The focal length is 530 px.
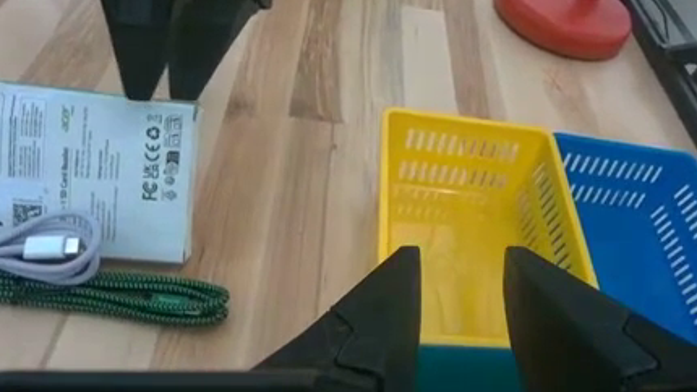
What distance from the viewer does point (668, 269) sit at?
13.43 inches

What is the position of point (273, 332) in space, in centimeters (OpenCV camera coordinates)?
(-3.8, 7.1, 28.6)

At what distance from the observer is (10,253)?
0.265m

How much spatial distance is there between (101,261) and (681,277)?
1.162ft

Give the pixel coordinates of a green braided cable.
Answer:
(72, 292)

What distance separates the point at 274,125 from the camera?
382 mm

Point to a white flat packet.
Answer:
(65, 172)

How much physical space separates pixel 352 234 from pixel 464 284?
75 mm

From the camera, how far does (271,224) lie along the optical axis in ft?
1.077

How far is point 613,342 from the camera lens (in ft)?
0.209

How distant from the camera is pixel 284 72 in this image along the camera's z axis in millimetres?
421

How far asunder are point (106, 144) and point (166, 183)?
33mm

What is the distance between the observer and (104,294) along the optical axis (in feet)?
0.908

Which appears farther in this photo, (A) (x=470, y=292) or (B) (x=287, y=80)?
(B) (x=287, y=80)

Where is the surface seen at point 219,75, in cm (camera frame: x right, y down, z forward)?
(-9.5, -9.1, 40.7)

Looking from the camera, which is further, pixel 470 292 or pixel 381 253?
pixel 470 292

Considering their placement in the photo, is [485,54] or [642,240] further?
[485,54]

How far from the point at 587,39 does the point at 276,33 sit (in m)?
0.298

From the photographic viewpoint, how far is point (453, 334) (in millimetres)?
296
